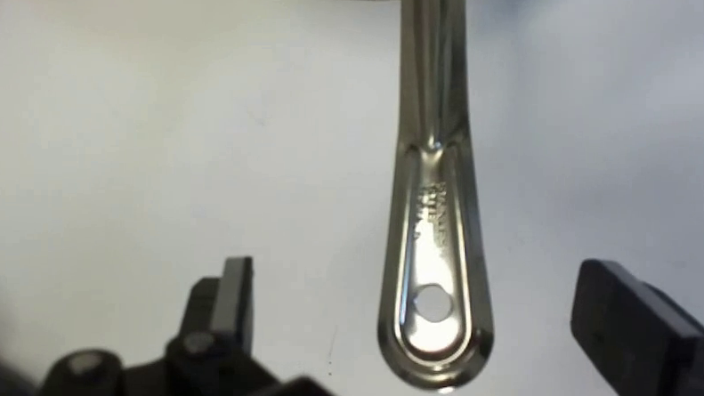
<question>What's the depth of the spoon located at (434, 114) in this frame? Measure in centimeters. Leave out the unit.</question>
<answer>17.1</answer>
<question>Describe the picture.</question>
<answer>A shiny metal utensil handle with a hole near its end lies on a pale surface, with dark gripper fingers on either side.</answer>
<question>please estimate depth for the spot at pixel (533, 83)
Measure in centimeters. Leave out the unit.</question>
<answer>26.6</answer>
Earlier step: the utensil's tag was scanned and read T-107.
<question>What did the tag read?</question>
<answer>T-107</answer>
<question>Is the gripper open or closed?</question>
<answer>Open</answer>
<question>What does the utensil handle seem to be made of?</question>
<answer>It seems to be made of shiny metal, likely stainless steel.</answer>
